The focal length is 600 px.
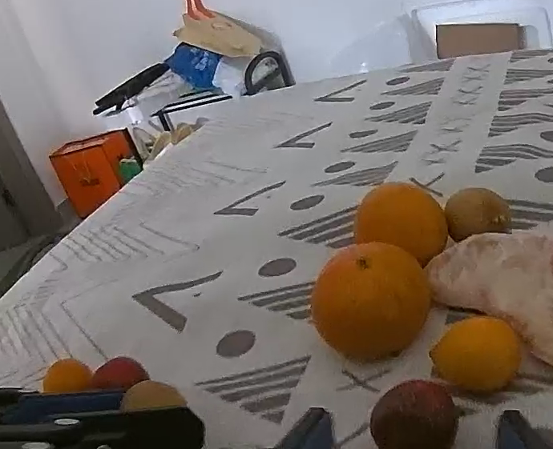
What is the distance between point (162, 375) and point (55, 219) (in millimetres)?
2712

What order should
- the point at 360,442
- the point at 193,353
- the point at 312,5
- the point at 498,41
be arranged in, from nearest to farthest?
the point at 360,442, the point at 193,353, the point at 498,41, the point at 312,5

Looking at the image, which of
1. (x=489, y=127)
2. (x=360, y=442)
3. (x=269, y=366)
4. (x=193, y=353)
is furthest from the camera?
(x=489, y=127)

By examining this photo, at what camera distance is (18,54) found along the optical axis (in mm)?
2484

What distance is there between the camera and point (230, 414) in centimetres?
21.1

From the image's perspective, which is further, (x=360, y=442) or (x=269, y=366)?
(x=269, y=366)

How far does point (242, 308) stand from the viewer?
0.261m

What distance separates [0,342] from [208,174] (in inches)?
7.34

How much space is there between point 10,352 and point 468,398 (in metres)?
0.258

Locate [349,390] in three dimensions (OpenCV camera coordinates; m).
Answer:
(0.024, 0.057, 0.198)

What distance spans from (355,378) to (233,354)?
0.058m

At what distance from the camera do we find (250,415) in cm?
20.7

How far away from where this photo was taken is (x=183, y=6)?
78.96 inches

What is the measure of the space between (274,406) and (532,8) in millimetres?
1551

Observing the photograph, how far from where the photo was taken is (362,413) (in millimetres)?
187

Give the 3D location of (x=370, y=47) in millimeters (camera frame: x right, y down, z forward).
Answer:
(244, -492, 1596)

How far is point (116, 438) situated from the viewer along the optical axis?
0.159 m

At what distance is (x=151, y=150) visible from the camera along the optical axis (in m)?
2.137

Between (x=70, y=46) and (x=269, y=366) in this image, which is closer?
(x=269, y=366)

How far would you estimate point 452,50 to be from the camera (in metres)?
1.592

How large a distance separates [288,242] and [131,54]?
212.9 centimetres

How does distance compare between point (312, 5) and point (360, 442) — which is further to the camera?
point (312, 5)

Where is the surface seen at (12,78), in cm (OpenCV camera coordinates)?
(-123.0, -66.9, 249.7)
